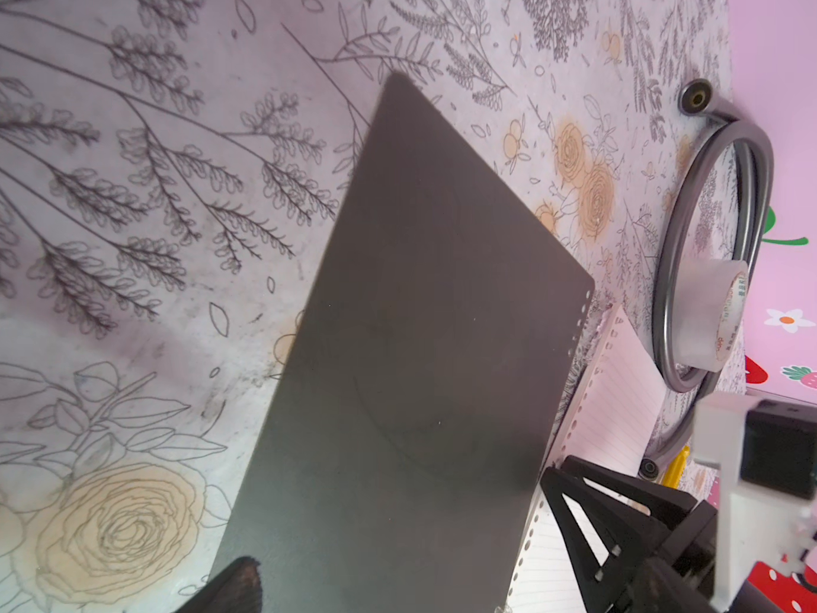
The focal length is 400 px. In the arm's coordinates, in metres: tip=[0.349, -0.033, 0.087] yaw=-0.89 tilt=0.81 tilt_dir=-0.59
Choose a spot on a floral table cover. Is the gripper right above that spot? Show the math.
Floral table cover: at (87, 237)
Spot straight below the gripper: (314, 455)
Error right in the image ≈ -0.050 m
Error up in the image ≈ 0.074 m
Image right, in the arm's axes = (cos(yaw), sin(yaw)) = (cos(-0.89), sin(-0.89)) = (0.629, -0.777)
Image up, in the arm's axes = (-sin(yaw), cos(yaw)) = (0.777, 0.629)
Move = error right × image right + error up × image up = -0.050 × (0.629, -0.777) + 0.074 × (0.777, 0.629) = (0.026, 0.085) m
Goal = tip + move = (0.349, -0.033) + (0.026, 0.085) = (0.375, 0.052) m
Distance to move = √(0.026² + 0.085²) = 0.089 m
Lined up (within 0.02 m)? 0.089 ≥ 0.02, so no
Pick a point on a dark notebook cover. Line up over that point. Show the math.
Dark notebook cover: at (413, 372)
Spot straight below the gripper: (314, 455)
Error right in the image ≈ 0.046 m
Error up in the image ≈ 0.020 m
Image right, in the arm's axes = (cos(yaw), sin(yaw)) = (cos(-0.89), sin(-0.89)) = (0.629, -0.777)
Image up, in the arm's axes = (-sin(yaw), cos(yaw)) = (0.777, 0.629)
Move = error right × image right + error up × image up = 0.046 × (0.629, -0.777) + 0.020 × (0.777, 0.629) = (0.044, -0.023) m
Goal = tip + move = (0.349, -0.033) + (0.044, -0.023) = (0.393, -0.056) m
Distance to move = √(0.044² + (-0.023)²) = 0.050 m
Lined up to begin with (within 0.02 m)? 0.050 ≥ 0.02, so no
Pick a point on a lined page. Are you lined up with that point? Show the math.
Lined page: at (624, 396)
Spot straight below the gripper: (314, 455)
Error right in the image ≈ 0.266 m
Error up in the image ≈ -0.050 m, ignoring height (the point only appears above the landing spot because of the viewpoint)
Image right, in the arm's axes = (cos(yaw), sin(yaw)) = (cos(-0.89), sin(-0.89)) = (0.629, -0.777)
Image up, in the arm's axes = (-sin(yaw), cos(yaw)) = (0.777, 0.629)
Move = error right × image right + error up × image up = 0.266 × (0.629, -0.777) + (-0.050) × (0.777, 0.629) = (0.128, -0.238) m
Goal = tip + move = (0.349, -0.033) + (0.128, -0.238) = (0.477, -0.271) m
Distance to move = √(0.128² + (-0.238)²) = 0.270 m
Lined up (within 0.02 m)? 0.270 ≥ 0.02, so no
